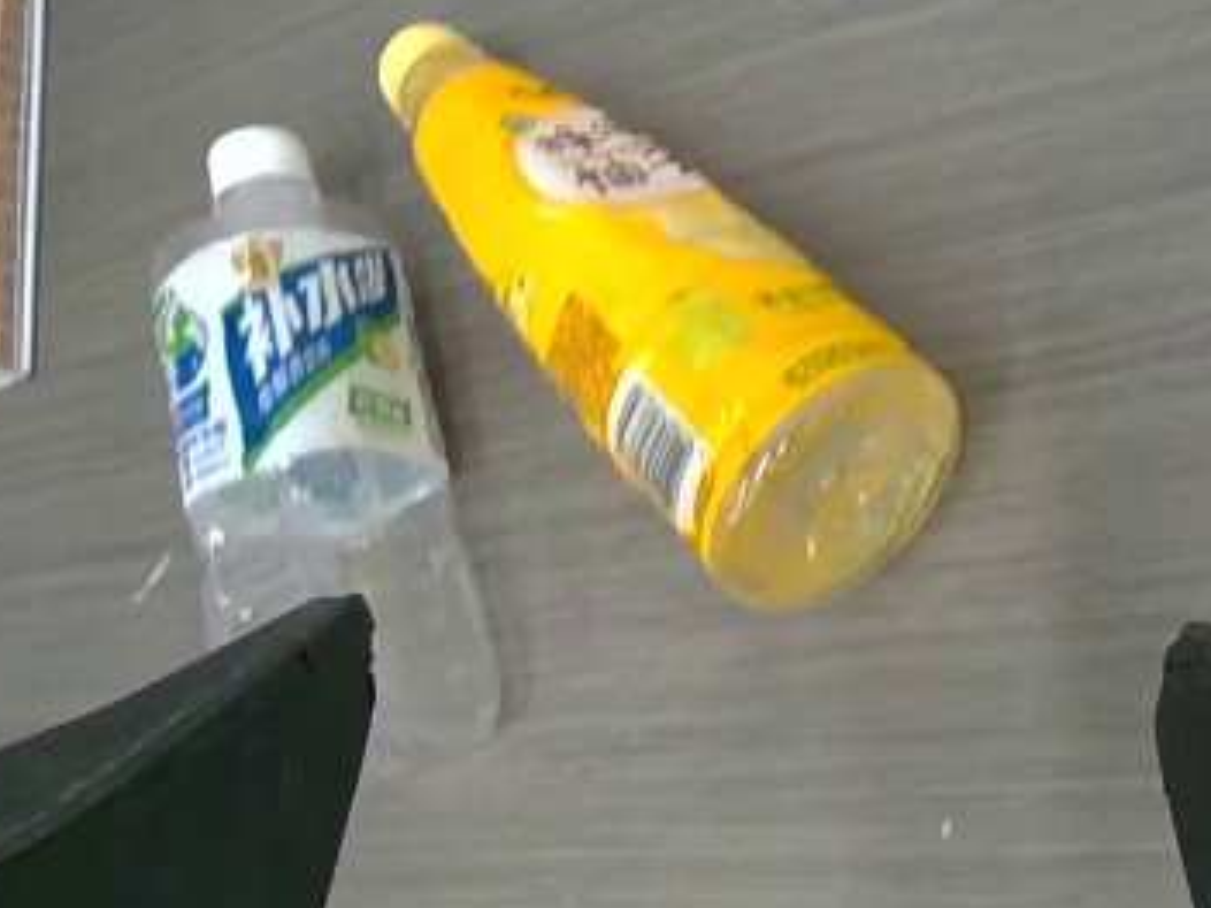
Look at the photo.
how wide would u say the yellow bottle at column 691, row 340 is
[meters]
approx. 0.060 meters
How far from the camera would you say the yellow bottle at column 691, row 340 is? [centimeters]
approx. 29.0 centimeters
